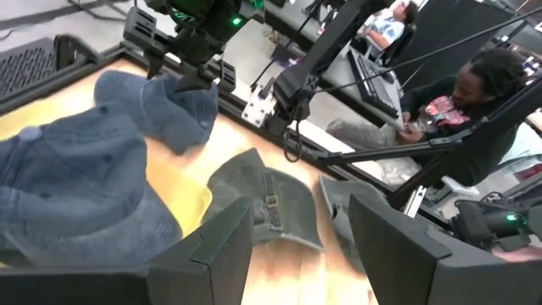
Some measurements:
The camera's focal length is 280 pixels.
From the camera's view, the hat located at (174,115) is not on which side of the top button located at (30,132): left or right? -> Left
Listing the top button located at (30,132) and the hat by position from left to right, someone accidentally reversed the order. Which ended up first, the hat or the top button located at (30,132)? -> The hat
